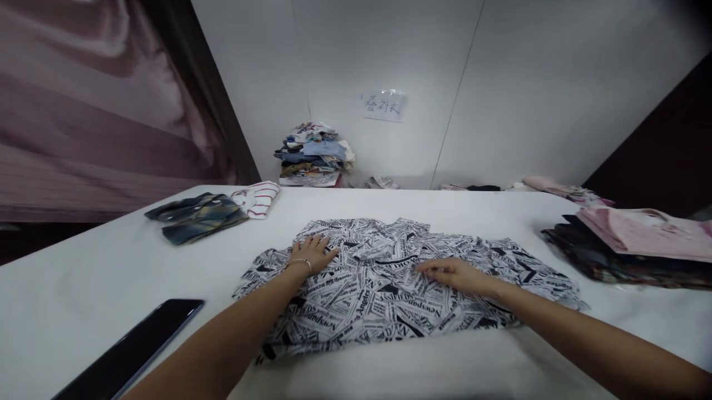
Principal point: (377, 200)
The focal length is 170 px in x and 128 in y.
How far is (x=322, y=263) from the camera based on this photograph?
431 mm

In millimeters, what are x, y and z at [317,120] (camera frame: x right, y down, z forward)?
(-438, -773, 1258)

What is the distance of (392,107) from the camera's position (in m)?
1.228

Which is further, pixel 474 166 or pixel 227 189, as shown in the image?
pixel 474 166

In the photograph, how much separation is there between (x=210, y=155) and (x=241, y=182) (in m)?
0.448

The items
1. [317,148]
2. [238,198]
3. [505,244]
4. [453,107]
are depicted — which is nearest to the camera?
[505,244]

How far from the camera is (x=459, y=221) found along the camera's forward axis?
2.190ft

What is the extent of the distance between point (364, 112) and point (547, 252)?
1396mm

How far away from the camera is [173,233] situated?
479 mm

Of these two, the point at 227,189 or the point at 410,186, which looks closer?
the point at 227,189

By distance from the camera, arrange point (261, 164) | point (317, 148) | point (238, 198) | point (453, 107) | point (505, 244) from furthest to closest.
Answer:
point (261, 164) > point (453, 107) > point (317, 148) > point (238, 198) > point (505, 244)

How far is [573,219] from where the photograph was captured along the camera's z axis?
51.4 cm

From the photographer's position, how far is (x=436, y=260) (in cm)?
35.2

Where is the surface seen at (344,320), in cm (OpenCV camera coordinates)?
(-6.1, 29.2, 31.6)

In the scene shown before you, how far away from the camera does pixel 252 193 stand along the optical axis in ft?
2.378

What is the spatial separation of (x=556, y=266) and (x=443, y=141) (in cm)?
127.2

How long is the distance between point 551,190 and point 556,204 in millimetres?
1220

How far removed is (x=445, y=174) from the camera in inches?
62.78

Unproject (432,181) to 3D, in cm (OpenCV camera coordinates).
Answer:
(52.5, -23.5, 163.4)

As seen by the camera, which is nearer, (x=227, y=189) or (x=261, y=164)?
(x=227, y=189)

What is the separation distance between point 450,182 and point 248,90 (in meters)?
1.786

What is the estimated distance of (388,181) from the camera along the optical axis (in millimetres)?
1553

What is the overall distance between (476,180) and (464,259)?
152.5cm
